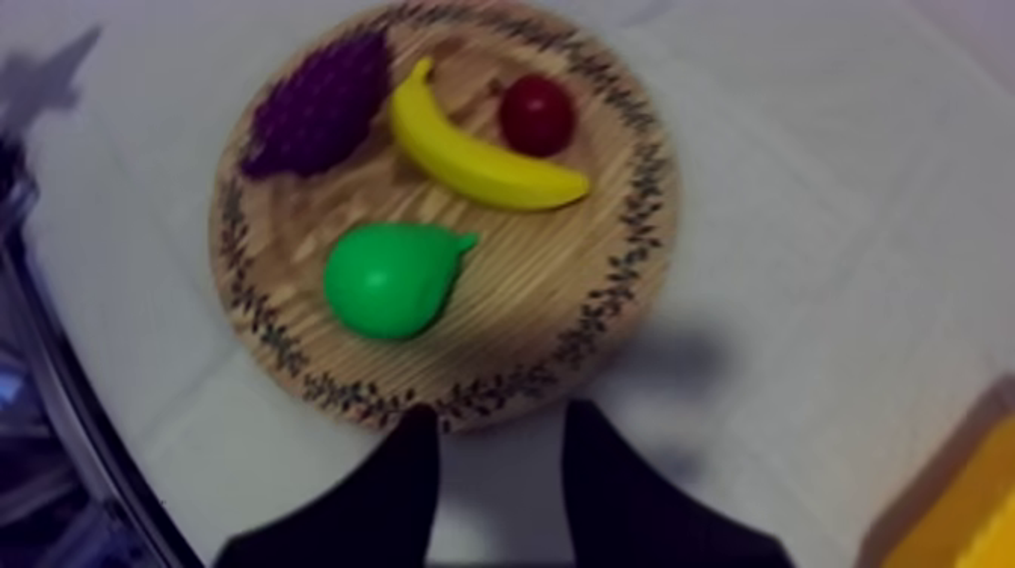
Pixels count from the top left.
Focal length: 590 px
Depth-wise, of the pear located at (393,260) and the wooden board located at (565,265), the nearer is the pear.
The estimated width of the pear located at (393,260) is 2.7 in.
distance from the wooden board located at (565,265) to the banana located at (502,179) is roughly 2.4 in
